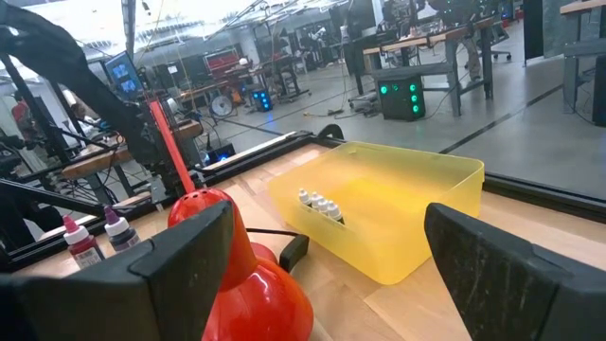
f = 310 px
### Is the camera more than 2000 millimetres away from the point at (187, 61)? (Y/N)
Y

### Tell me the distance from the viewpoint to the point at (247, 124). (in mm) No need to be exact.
4088 millimetres

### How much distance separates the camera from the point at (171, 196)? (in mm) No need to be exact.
688 millimetres

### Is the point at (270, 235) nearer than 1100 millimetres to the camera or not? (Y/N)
Y

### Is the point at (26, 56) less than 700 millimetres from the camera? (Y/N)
Y

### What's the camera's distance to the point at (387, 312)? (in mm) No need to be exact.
285 millimetres

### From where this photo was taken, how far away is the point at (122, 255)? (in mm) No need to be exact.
66 millimetres

